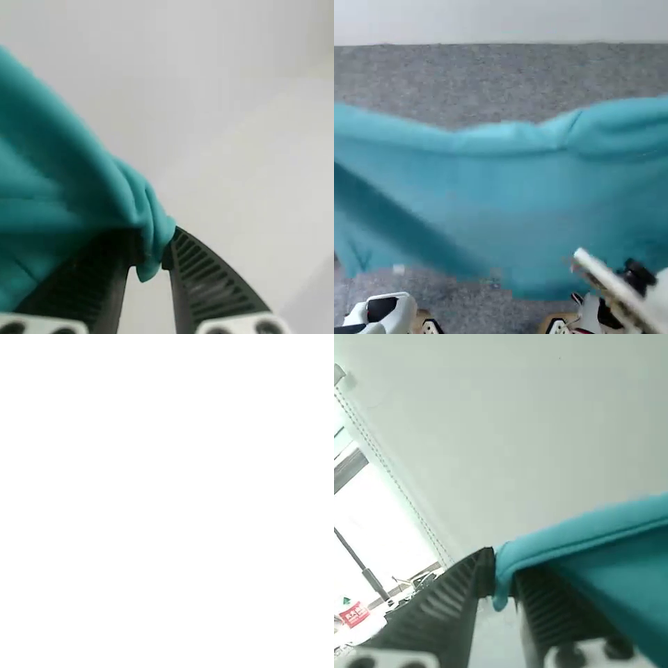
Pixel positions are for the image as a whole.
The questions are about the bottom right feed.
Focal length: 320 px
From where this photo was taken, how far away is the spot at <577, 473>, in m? 0.466 m
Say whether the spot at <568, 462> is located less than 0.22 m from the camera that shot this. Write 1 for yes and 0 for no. 0
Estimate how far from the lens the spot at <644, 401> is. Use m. 0.412 m
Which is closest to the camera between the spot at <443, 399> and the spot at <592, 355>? the spot at <592, 355>
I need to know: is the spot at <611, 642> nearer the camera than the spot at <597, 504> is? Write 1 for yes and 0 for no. 1
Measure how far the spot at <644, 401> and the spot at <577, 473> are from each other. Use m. 0.129 m
